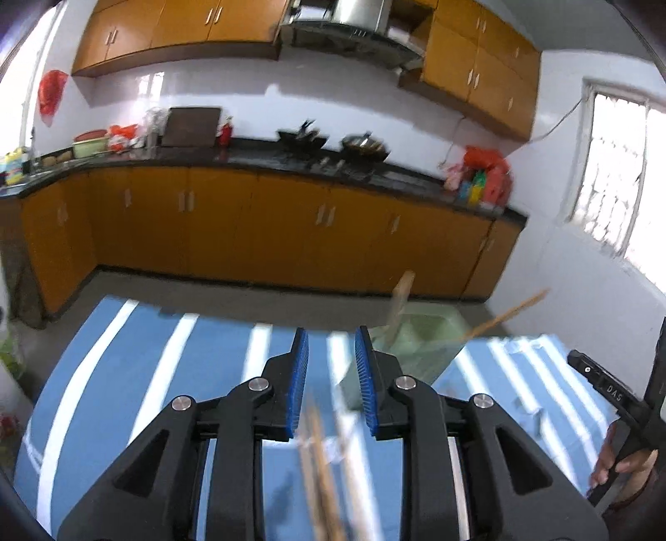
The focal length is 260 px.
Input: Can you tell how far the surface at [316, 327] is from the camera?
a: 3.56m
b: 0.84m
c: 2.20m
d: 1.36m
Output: d: 1.36m
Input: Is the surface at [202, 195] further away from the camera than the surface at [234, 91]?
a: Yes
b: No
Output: b: No
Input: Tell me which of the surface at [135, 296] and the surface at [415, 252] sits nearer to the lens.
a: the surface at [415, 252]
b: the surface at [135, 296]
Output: b: the surface at [135, 296]
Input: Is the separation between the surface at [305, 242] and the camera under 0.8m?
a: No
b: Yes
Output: a: No
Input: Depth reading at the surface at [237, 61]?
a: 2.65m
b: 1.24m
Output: b: 1.24m
